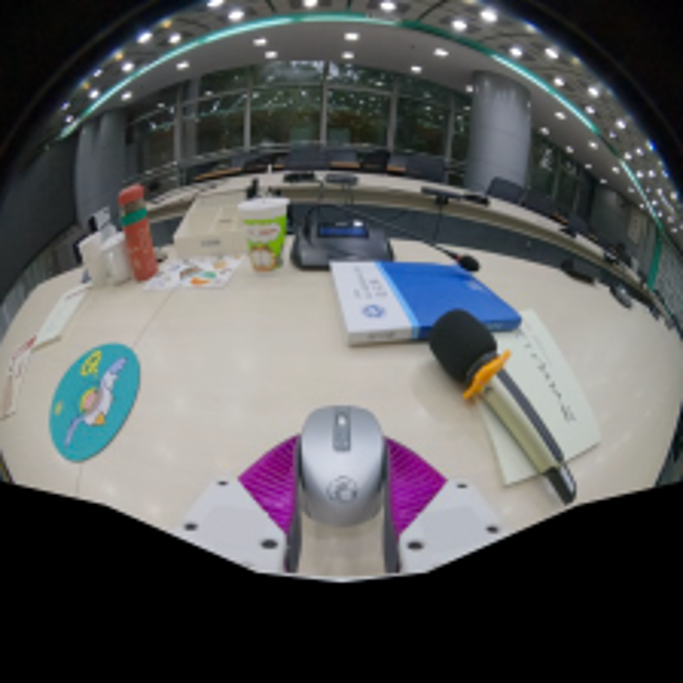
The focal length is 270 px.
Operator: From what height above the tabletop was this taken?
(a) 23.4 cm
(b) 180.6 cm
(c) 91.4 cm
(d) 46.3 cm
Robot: a
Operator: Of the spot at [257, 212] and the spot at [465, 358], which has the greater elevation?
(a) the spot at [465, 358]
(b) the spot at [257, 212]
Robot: b
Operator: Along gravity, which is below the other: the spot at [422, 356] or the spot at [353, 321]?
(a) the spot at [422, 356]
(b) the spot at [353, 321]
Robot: a
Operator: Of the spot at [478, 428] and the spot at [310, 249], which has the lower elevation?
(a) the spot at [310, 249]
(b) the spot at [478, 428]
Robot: b
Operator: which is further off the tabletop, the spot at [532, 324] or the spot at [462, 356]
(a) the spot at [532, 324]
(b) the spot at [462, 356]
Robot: b
